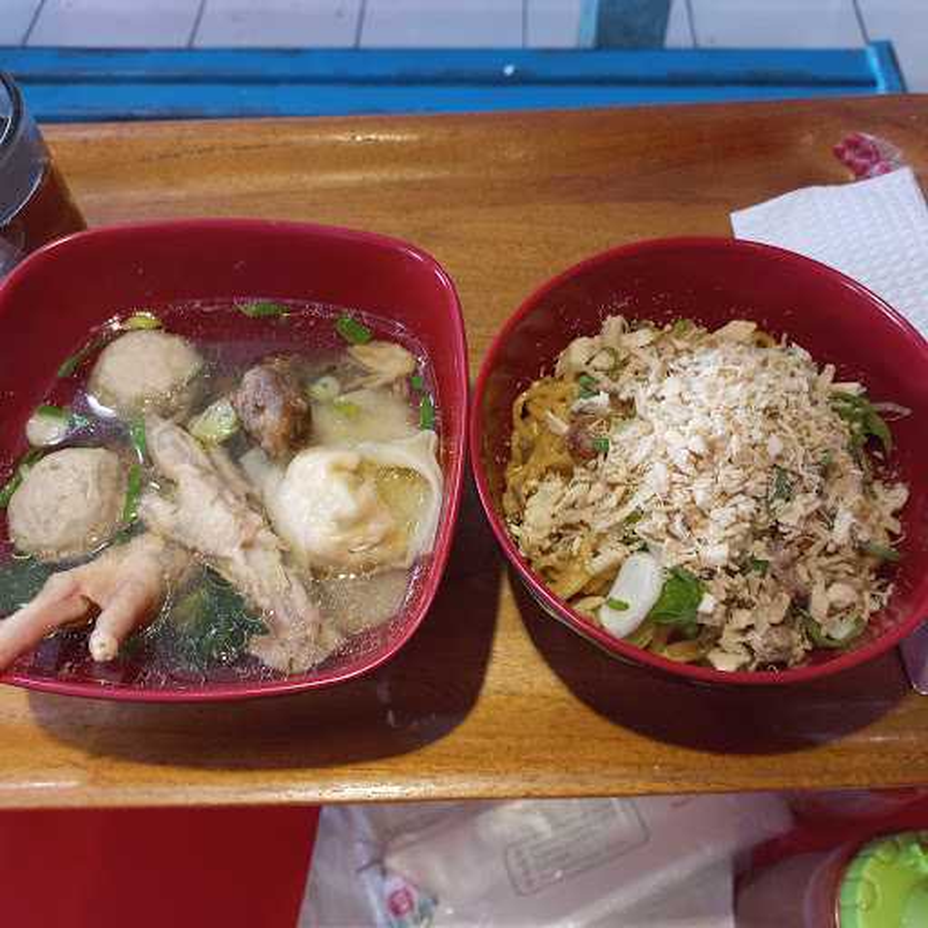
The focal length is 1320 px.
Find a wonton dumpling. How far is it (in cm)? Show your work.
Location: (357, 502)
Endpoints: (270, 517), (439, 490)
Apparent size = √((439 - 270)² + (517 - 490)²) = 171 px
Actual size ≈ 5.5 cm
Distance = focal length × actual size / apparent size = 1320 × 5.5 / 171 = 42.5 cm
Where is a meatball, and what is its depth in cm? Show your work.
Location: (67, 504)
Endpoints: (19, 548), (118, 459)
Apparent size = √((118 - 19)² + (548 - 459)²) = 133 px
Actual size ≈ 4.3 cm
Distance = focal length × actual size / apparent size = 1320 × 4.3 / 133 = 42.7 cm
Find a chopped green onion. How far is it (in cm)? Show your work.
Location: (133, 493)
Endpoints: (127, 522), (136, 464)
Apparent size = √((136 - 127)² + (522 - 464)²) = 59 px
Actual size ≈ 2.0 cm
Distance = focal length × actual size / apparent size = 1320 × 2.0 / 59 = 44.7 cm
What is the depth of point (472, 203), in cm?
52.8
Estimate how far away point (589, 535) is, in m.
0.42
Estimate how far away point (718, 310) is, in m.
0.47
